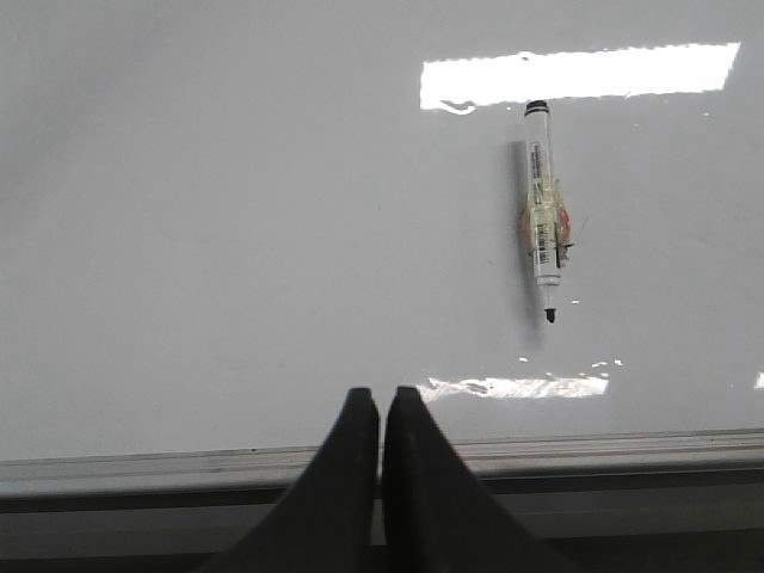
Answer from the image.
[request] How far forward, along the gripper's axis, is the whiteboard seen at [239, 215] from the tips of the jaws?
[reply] Still 26.0 cm.
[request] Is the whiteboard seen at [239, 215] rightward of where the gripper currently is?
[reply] no
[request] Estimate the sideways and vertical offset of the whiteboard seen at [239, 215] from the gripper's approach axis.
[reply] It's 8.6 cm left and 3.0 cm down.
